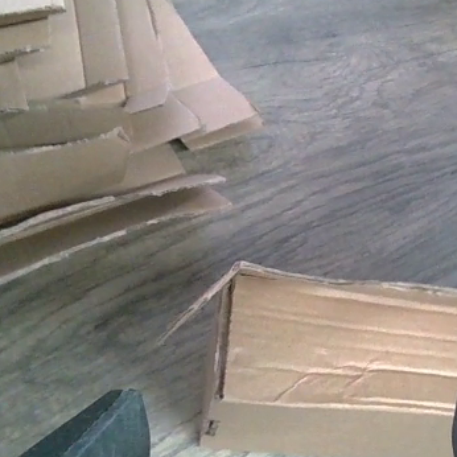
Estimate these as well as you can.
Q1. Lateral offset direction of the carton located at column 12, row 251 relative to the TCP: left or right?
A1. left

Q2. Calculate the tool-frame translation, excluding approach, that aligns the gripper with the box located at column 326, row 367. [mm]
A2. right by 10 millimeters; down by 54 millimeters

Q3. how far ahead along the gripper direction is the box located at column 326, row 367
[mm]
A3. roughly 79 millimeters

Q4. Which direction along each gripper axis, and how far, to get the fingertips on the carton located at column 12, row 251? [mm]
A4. left by 129 millimeters; down by 34 millimeters; forward by 133 millimeters

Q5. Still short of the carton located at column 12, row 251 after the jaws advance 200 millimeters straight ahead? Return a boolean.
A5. false

